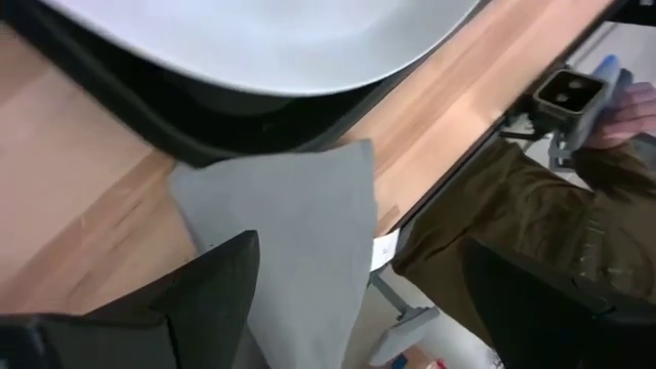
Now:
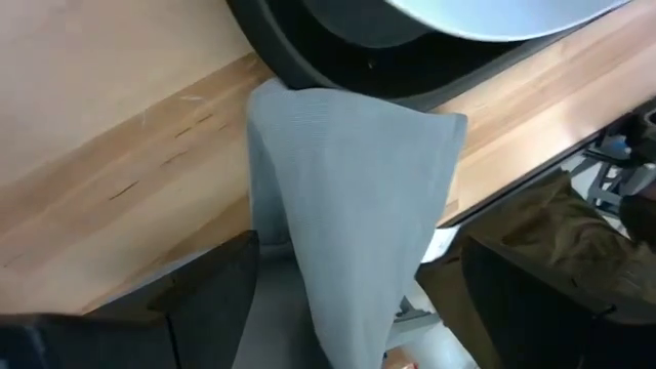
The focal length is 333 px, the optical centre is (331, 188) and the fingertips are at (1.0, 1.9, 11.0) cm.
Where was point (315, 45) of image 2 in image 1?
[210, 129]
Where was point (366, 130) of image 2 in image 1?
[273, 182]
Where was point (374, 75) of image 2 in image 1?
[272, 134]
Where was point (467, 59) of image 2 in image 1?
[347, 99]
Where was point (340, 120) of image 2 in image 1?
[250, 180]
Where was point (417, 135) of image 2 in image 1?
[325, 171]
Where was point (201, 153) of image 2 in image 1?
[142, 232]
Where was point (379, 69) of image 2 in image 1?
[275, 128]
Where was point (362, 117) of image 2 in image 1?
[267, 172]
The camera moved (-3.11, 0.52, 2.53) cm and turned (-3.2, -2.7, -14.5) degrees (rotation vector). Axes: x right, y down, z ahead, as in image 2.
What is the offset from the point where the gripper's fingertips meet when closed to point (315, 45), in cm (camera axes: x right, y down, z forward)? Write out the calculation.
Same point in image 1: (210, 129)
Lens distortion: small
With the camera's turn undone = (210, 129) rotated by (3.2, 2.7, 14.5) degrees = (247, 84)
Disparity in x = 247 - 315 = -68 px
Pixels from centre = 247 - 331 = -84 px
Depth = (focal length × move right - pixels from centre × move ahead) / disparity = (333 × (-3.11) - (-84) × 2.53) / (-68) = (-1035.63 - (-212.52)) / (-68) = -823.11 / (-68) = 12.1 cm
Right of the camera = (x - centre x) × depth / focal length = (315 - 331) × 12.1 / 333 = -0.6 cm
Down from the camera = (y - centre y) × depth / focal length = (45 - 188) × 12.1 / 333 = -5.2 cm
From the fingertips = (right, down, depth) - fingertips = (-0.6, -5.2, 12.1) - (1.0, 1.9, 11.0) = (-1.6, -7.1, 1.1) cm
Would the fingertips close on that exact spot? no
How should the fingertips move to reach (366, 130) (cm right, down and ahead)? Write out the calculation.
Same point in image 1: (273, 182)
Lens distortion: small
With the camera's turn undone = (273, 182) rotated by (3.2, 2.7, 14.5) degrees = (294, 151)
Disparity in x = 294 - 366 = -72 px
Pixels from centre = 294 - 331 = -37 px
Depth = (focal length × move right - pixels from centre × move ahead) / disparity = (333 × (-3.11) - (-37) × 2.53) / (-72) = (-1035.63 - (-93.61)) / (-72) = -942.02 / (-72) = 13.1 cm
Right of the camera = (x - centre x) × depth / focal length = (366 - 331) × 13.1 / 333 = 1.4 cm
Down from the camera = (y - centre y) × depth / focal length = (130 - 188) × 13.1 / 333 = -2.3 cm
From the fingertips = (right, down, depth) - fingertips = (1.4, -2.3, 13.1) - (1.0, 1.9, 11.0) = (0.4, -4.2, 2.1) cm
Would the fingertips close on that exact spot? no
